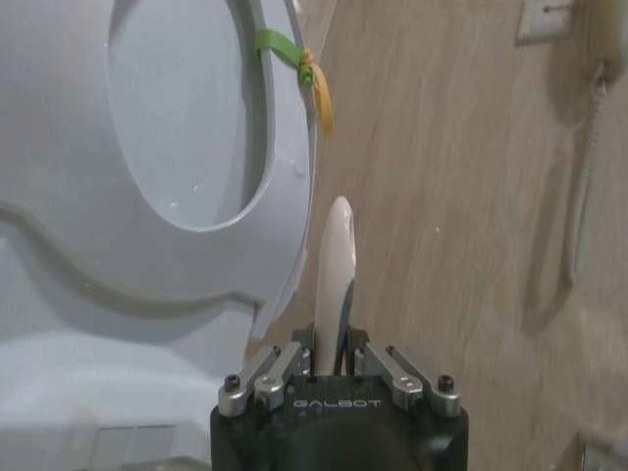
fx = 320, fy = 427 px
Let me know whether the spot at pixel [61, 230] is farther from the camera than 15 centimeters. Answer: yes
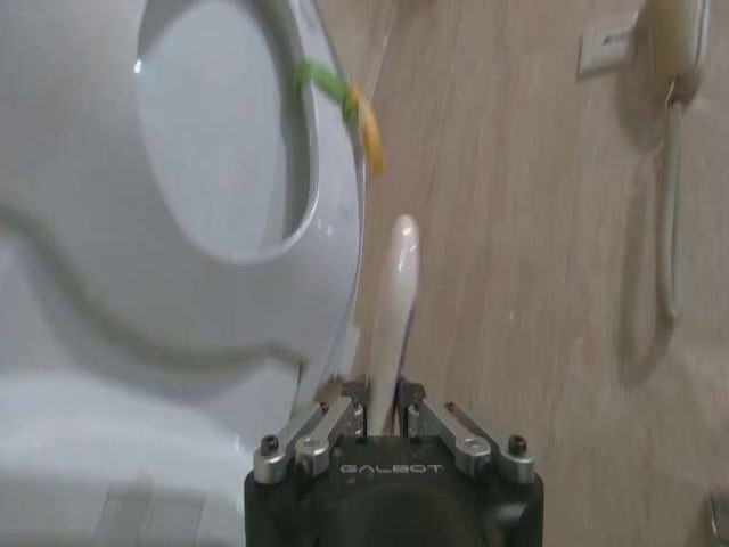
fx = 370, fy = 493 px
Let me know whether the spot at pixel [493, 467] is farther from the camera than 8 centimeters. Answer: yes
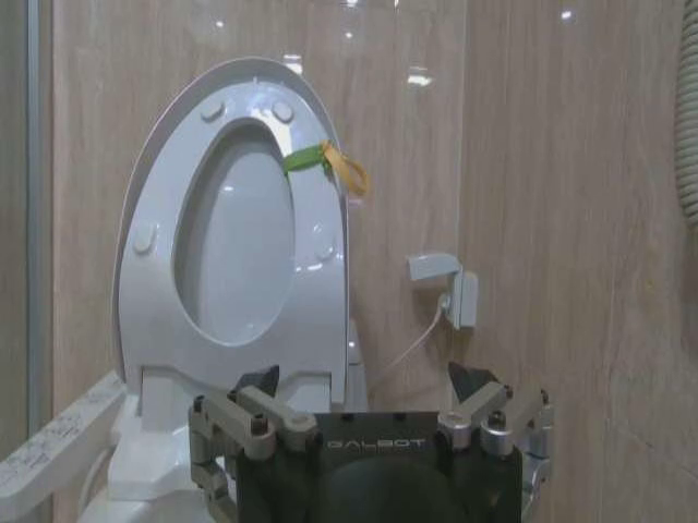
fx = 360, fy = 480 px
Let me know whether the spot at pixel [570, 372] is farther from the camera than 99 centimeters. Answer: no
